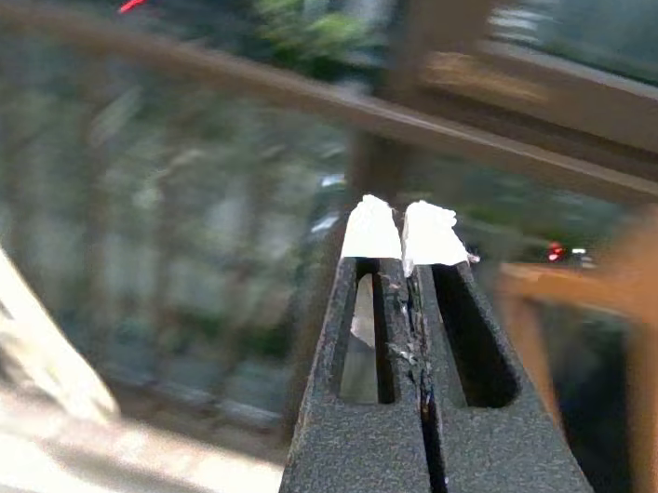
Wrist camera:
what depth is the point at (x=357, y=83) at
Somewhere near 788 millimeters.
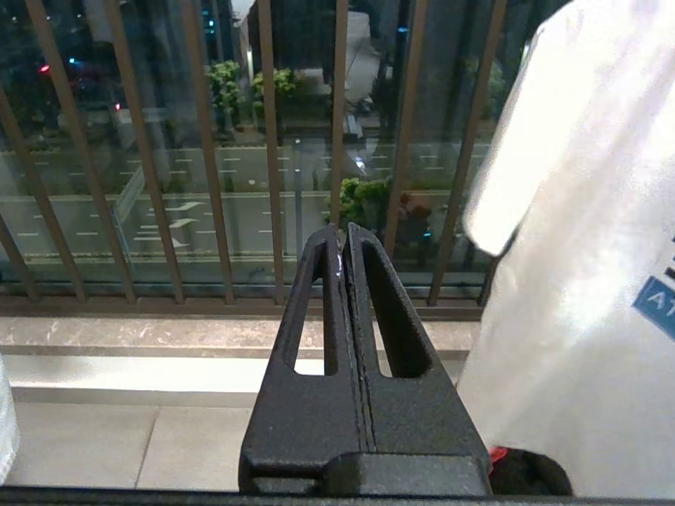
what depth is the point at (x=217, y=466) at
Somewhere near 1204 millimeters.
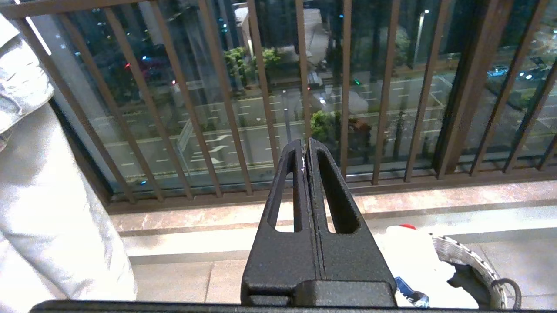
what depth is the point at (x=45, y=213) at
Somewhere near 609 millimeters.
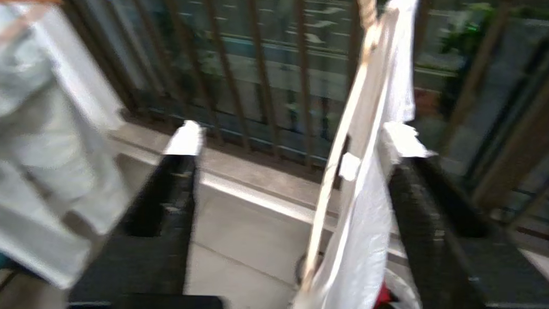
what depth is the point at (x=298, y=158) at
Somewhere near 1329 millimeters.
